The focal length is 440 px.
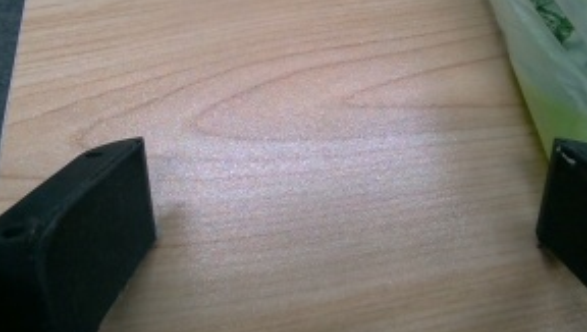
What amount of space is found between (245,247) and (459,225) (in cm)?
5.2

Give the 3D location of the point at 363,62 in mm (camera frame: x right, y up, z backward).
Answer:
(20, 30, -126)

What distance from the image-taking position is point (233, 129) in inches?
4.65

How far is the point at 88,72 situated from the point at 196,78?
31 mm

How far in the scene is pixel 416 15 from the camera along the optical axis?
0.13 m

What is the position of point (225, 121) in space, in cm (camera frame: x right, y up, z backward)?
(-1.8, 1.2, -11.9)

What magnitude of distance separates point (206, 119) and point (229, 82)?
1.3 centimetres

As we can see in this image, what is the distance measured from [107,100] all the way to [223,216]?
4.8 centimetres

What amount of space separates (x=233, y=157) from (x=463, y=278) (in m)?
0.06

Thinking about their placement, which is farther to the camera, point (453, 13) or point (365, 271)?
point (453, 13)

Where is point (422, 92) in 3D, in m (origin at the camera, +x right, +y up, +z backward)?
(0.036, 0.021, -0.122)

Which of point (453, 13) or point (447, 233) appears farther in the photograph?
point (453, 13)

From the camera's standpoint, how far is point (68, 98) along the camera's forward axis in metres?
0.12

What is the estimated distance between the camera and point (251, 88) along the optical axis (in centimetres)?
12.3

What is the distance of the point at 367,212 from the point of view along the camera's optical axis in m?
0.11

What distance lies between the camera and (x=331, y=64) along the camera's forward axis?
0.413 feet

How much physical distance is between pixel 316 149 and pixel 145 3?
7.2 cm

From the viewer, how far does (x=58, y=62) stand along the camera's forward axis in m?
0.13

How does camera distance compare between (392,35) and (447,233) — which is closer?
(447,233)

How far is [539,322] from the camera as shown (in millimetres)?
99

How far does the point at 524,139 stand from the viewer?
0.382ft
